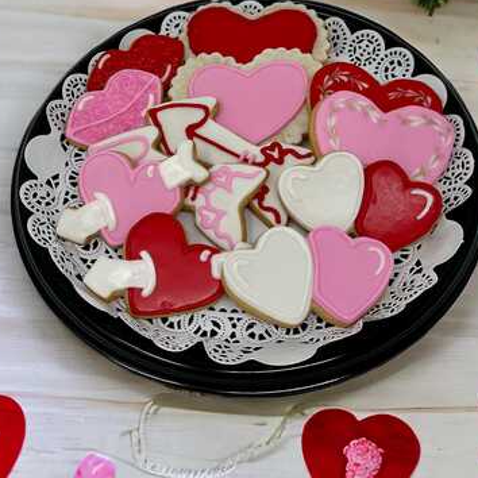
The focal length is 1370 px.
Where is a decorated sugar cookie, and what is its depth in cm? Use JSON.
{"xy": [126, 193], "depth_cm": 88.7}
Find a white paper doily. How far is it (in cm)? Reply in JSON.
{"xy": [226, 317], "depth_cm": 85.1}
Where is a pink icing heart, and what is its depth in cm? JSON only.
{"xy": [385, 134], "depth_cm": 91.3}
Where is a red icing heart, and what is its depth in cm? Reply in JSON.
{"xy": [372, 88], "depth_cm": 93.5}
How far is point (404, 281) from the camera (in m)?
0.859
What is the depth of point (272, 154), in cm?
91.4
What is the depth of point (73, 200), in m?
0.900
